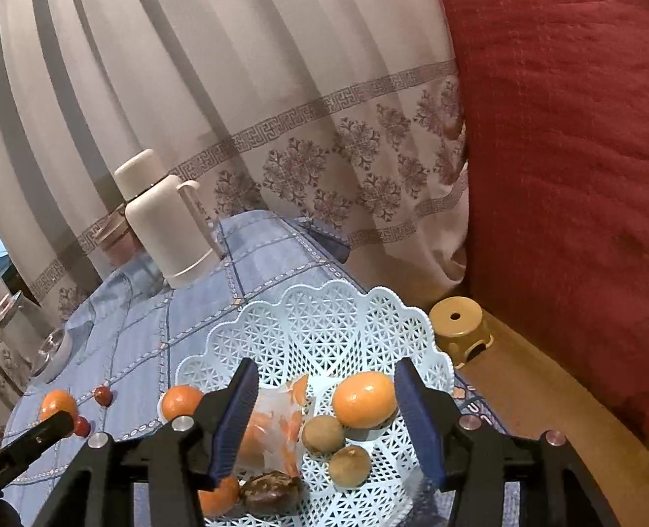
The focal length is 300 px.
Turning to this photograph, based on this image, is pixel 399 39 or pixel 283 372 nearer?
pixel 283 372

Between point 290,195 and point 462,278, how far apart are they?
0.727 meters

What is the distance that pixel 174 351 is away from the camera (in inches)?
13.64

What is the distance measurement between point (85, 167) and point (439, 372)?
2.699 feet

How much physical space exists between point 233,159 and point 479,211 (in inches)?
31.46

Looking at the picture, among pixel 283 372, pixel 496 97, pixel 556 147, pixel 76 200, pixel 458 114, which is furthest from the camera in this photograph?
pixel 458 114

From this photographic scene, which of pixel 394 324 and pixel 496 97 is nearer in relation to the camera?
pixel 394 324

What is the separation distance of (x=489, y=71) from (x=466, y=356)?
3.087 feet

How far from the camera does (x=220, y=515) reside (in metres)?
0.127

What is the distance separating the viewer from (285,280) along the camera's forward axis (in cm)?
38.5

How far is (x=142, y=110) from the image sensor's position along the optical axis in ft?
1.737

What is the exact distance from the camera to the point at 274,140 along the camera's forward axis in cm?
64.5

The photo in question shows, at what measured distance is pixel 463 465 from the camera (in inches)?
2.30

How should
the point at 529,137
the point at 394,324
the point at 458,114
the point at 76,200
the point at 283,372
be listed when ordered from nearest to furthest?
1. the point at 394,324
2. the point at 283,372
3. the point at 76,200
4. the point at 529,137
5. the point at 458,114

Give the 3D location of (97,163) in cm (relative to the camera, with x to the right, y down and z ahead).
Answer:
(-54.9, -25.7, 55.9)

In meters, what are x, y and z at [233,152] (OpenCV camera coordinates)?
(-0.221, -0.275, 0.686)

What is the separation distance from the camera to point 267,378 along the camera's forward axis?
0.249 m

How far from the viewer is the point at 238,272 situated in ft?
1.481

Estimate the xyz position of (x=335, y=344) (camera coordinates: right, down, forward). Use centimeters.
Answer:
(0.9, 6.7, 24.5)

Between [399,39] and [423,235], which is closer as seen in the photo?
[399,39]

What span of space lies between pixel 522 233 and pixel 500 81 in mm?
468

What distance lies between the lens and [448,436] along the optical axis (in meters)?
0.068

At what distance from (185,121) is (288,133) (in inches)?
10.25
